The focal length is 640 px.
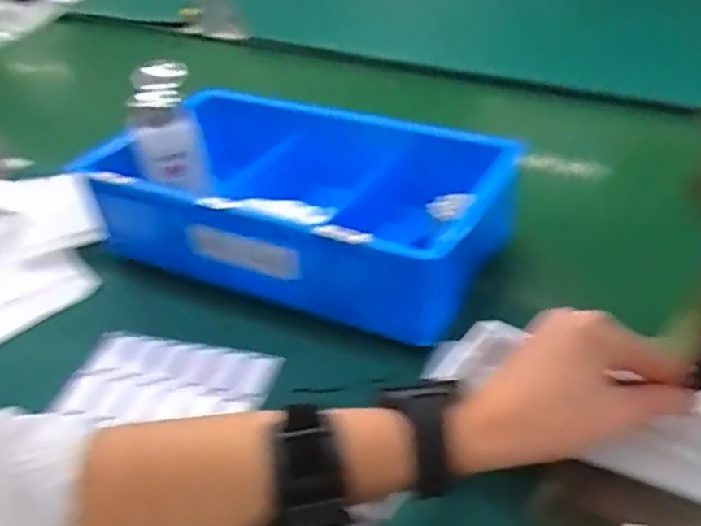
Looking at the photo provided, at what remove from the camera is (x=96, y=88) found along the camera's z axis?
131.8cm

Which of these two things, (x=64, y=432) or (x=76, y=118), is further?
(x=76, y=118)

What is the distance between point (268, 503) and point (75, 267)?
1.395ft

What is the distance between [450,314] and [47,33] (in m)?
1.060

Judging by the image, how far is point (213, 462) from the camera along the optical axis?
0.923ft

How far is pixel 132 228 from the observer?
1.987ft

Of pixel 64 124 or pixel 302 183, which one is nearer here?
pixel 302 183

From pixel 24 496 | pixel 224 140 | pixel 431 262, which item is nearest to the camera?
pixel 24 496

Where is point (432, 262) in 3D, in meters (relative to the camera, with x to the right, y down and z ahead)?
(0.059, 0.001, 0.455)

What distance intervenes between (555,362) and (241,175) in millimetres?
383

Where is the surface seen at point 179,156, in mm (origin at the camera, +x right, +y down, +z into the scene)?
(-150, -91, 593)

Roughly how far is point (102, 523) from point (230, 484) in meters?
0.053

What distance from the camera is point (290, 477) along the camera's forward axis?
28.7 centimetres

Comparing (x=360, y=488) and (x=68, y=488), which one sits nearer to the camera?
(x=68, y=488)

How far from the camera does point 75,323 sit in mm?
599

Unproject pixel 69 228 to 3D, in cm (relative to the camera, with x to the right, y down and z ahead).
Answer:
(-26.7, -3.0, 64.0)

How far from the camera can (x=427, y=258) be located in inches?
17.77

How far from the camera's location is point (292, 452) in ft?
0.953

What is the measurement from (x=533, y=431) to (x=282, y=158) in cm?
40.8

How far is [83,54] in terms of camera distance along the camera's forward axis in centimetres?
127.2

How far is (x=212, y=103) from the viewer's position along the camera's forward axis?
64.7 cm

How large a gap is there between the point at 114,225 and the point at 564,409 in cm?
45.7

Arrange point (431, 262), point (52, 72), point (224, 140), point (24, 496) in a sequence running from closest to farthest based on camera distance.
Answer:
point (24, 496), point (431, 262), point (224, 140), point (52, 72)
